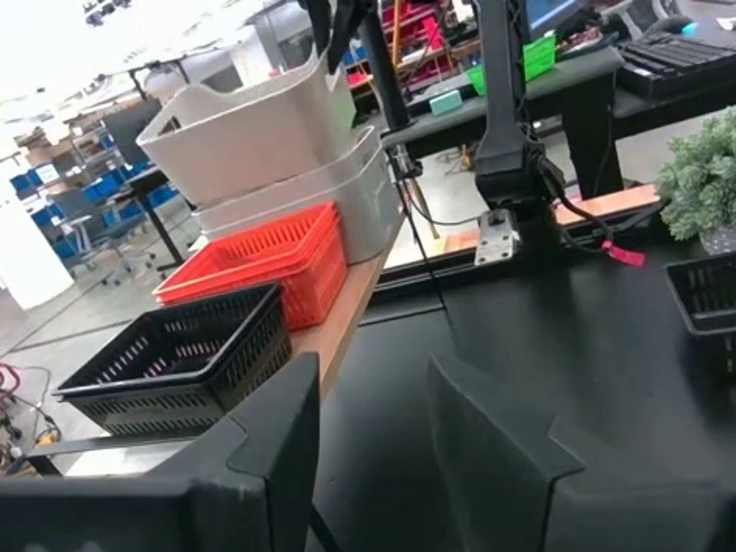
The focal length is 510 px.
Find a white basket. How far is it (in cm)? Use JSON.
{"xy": [267, 131], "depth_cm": 44.7}
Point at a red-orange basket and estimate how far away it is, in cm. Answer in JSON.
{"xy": [287, 259], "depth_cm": 39.1}
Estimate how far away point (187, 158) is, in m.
0.474
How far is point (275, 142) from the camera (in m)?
0.454
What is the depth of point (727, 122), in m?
0.450
